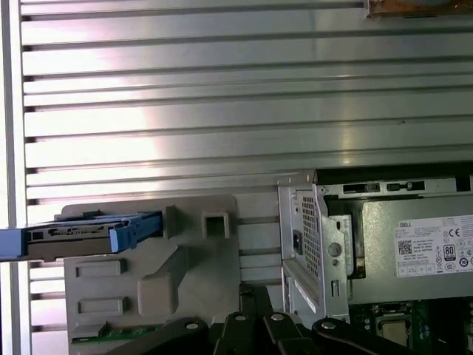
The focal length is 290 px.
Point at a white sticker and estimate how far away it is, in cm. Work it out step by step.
Position in the image: (432, 245)
Edges: (432, 218), (436, 274)
Size in pixels = √((436 - 432)² + (274 - 218)²) = 56 px
True size ≈ 4.2 cm
Depth = focal length · true size / size in pixels = 290 · 4.2 / 56 = 21.8 cm
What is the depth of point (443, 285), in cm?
21.8
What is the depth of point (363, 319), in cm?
35.0
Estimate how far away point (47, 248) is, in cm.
21.4
